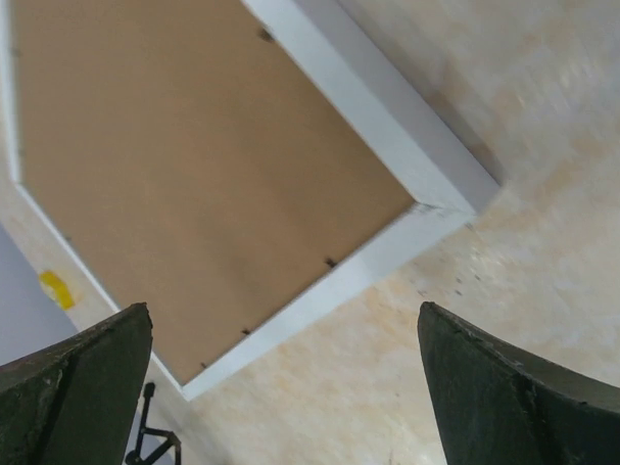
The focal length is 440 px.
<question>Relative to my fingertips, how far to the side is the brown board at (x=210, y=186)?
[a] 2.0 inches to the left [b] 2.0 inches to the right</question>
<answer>a</answer>
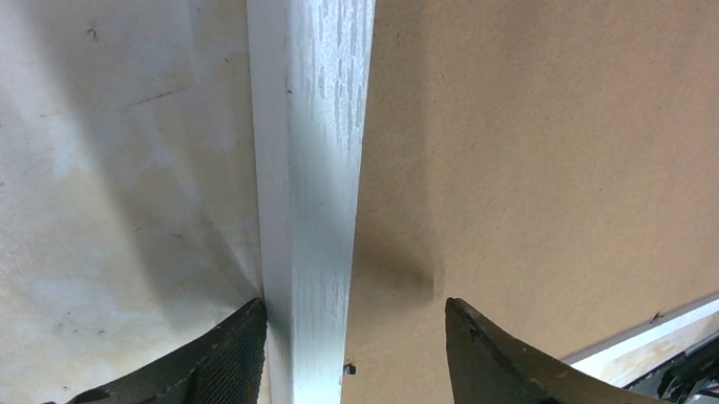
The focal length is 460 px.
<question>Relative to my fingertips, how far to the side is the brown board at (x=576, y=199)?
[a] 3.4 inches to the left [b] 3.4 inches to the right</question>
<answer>b</answer>
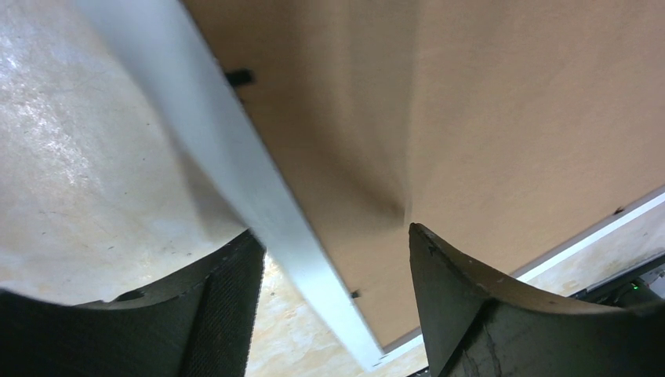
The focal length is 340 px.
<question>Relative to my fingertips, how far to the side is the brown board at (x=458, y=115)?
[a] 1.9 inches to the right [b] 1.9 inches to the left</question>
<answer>a</answer>
